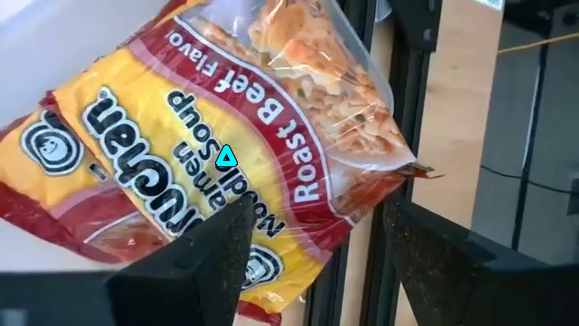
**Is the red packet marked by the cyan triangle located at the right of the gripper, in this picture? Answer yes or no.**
No.

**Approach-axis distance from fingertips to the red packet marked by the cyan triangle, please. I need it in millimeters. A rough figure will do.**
19

